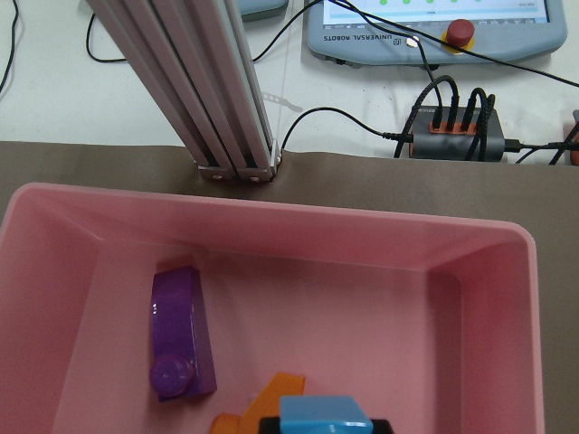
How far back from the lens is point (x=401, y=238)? Roughly 27.3 centimetres.
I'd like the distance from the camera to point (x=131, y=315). Looks like 34.2 centimetres.
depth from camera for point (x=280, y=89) About 53.0 centimetres.
